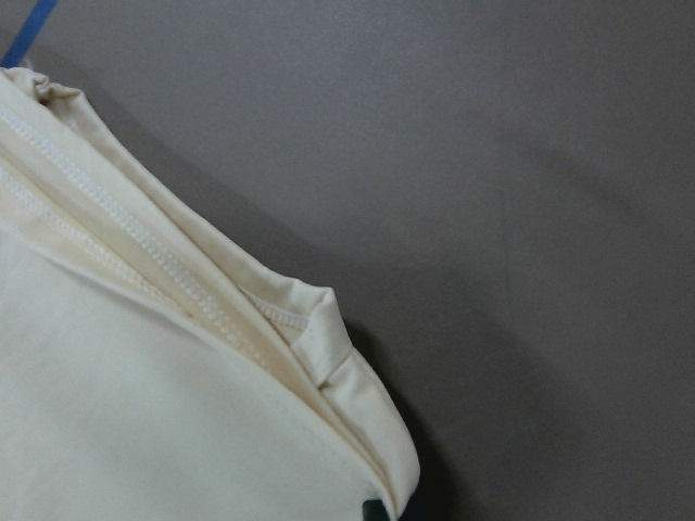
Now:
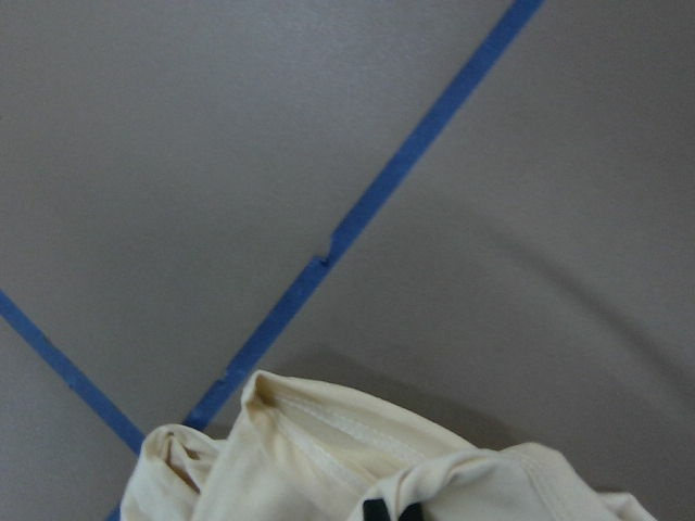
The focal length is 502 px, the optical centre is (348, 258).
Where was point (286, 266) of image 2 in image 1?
out of view
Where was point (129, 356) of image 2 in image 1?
out of view
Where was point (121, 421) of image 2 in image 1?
out of view
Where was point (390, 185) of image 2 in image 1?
out of view
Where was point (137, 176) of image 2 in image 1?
out of view
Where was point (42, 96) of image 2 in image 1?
out of view
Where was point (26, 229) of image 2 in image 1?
out of view
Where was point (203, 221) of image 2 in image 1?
out of view
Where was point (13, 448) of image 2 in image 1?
out of view
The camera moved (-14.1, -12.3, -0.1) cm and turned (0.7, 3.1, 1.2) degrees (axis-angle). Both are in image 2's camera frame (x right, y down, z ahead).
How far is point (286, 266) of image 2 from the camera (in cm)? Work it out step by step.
In image 1: out of view, so can't triangulate
Depth by eye ~ 22.4 cm
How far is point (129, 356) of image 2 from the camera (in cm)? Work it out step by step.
In image 1: out of view, so can't triangulate
Depth by eye ~ 24.0 cm
